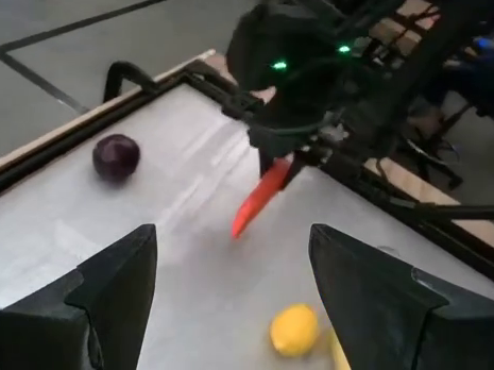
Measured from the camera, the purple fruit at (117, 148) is 47 centimetres away.
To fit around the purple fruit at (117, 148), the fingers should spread 6 centimetres.
